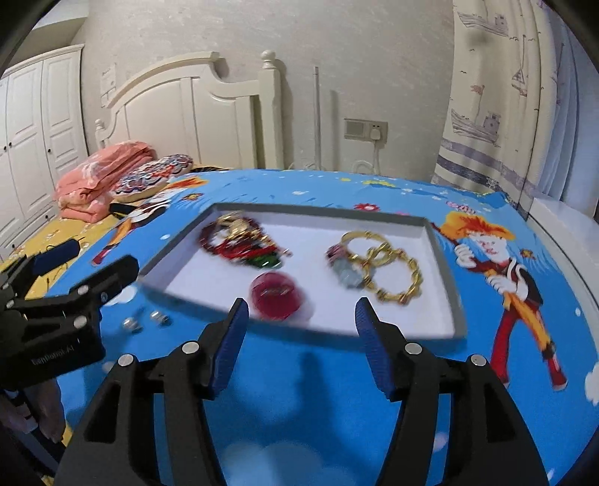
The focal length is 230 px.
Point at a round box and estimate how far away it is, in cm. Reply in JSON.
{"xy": [275, 295], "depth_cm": 17.8}
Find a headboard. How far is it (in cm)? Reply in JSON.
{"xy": [195, 112], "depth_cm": 89.7}
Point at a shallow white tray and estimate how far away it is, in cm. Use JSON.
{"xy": [442, 269], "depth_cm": 19.1}
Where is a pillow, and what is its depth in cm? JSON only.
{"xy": [154, 178], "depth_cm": 68.6}
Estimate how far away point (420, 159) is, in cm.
81.2
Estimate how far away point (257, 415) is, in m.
0.119
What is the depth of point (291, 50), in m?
0.687
